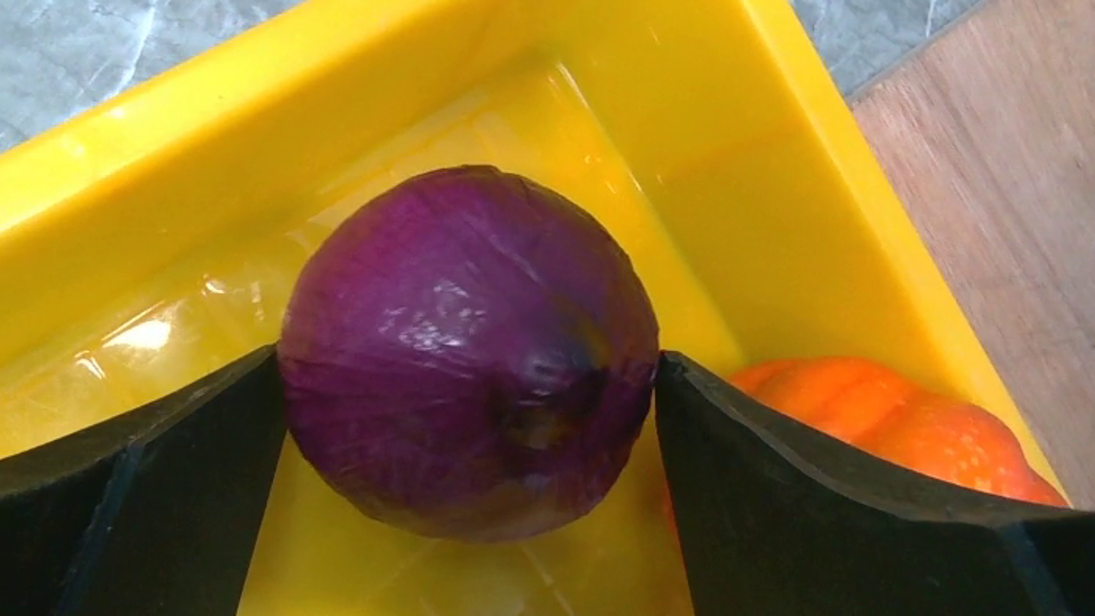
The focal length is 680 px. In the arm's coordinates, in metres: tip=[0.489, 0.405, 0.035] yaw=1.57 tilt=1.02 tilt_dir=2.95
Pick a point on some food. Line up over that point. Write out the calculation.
Food: pixel (465, 350)
Spot straight below the gripper: (468, 362)
Gap right in the image ≈ -0.012 m
Gap up in the image ≈ 0.002 m
Image right, in the arm's axes = (cos(yaw), sin(yaw)) = (cos(1.57), sin(1.57)) = (0.001, 1.000)
Image up, in the arm's axes = (-sin(yaw), cos(yaw)) = (-1.000, 0.001)
Move = gap right × image right + gap up × image up = -0.012 × (0.001, 1.000) + 0.002 × (-1.000, 0.001) = (-0.002, -0.012) m
Goal = tip + move = (0.489, 0.405) + (-0.002, -0.012) = (0.487, 0.393) m
Length of the move = √((-0.002)² + (-0.012)²) = 0.012 m
Lined up to begin with (within 0.02 m)? 0.012 < 0.02, so yes
